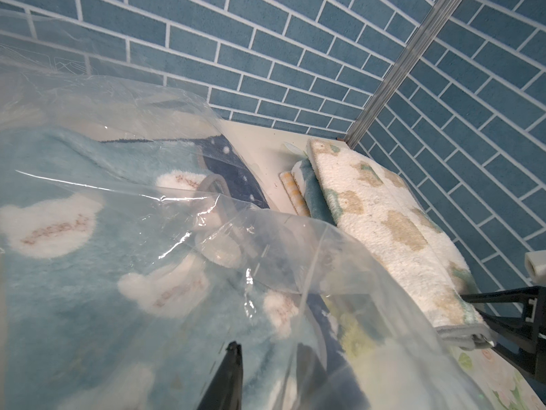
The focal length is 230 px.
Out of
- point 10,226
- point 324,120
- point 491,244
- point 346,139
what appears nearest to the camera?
point 10,226

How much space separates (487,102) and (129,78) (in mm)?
717

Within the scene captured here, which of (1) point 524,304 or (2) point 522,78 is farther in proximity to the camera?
(2) point 522,78

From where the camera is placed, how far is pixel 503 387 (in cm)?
38.1

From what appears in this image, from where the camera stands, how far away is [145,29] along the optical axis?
15.18 inches

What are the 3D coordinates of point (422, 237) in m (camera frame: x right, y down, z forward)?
(0.210, 0.044, 0.321)

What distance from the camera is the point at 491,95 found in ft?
1.62

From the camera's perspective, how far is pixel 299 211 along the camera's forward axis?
419 mm

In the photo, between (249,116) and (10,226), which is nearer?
(10,226)

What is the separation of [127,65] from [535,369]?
68.7cm

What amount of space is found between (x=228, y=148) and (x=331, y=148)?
0.580 feet

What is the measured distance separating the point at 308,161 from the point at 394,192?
15.6 cm

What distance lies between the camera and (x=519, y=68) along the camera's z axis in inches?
18.10

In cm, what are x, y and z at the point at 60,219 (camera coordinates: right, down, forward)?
(-14.5, 0.9, 15.4)

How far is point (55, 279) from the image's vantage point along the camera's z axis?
140 mm

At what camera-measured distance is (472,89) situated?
518 millimetres

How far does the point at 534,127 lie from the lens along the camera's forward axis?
1.452ft

